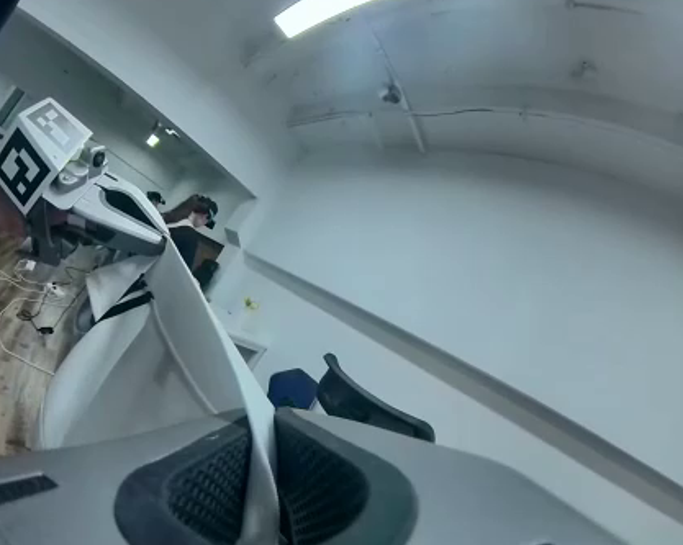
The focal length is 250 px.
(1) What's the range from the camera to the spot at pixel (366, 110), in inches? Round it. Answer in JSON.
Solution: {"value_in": 89}
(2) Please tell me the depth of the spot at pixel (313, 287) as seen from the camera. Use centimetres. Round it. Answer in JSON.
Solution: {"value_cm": 229}
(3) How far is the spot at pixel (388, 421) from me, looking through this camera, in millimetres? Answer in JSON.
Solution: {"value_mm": 472}
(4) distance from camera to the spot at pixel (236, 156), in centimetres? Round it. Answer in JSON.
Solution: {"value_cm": 258}
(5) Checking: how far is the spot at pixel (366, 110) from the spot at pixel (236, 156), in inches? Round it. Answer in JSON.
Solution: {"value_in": 59}
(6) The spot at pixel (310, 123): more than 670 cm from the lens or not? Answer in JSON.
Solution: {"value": false}
